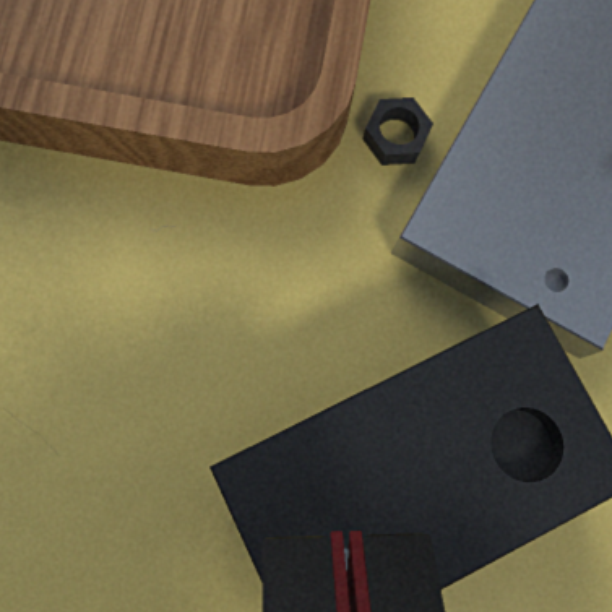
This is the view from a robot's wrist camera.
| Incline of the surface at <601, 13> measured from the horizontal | 0 degrees |
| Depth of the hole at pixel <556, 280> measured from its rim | 4mm |
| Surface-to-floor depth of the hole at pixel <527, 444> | 8mm |
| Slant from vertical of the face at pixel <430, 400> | 90 degrees |
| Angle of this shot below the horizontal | 79 degrees |
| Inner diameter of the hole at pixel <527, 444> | 15mm |
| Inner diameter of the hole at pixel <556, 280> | 6mm |
